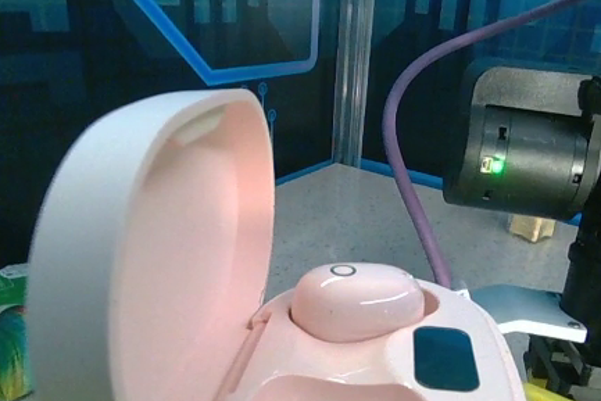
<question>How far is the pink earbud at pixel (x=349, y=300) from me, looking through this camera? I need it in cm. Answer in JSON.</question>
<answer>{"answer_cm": 8.0}</answer>
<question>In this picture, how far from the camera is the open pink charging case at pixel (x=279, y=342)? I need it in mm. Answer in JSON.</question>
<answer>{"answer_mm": 78}</answer>
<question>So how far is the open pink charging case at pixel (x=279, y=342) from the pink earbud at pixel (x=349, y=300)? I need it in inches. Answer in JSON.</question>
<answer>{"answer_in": 0.5}</answer>
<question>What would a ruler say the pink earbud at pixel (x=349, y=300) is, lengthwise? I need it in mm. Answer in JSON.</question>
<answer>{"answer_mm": 21}</answer>
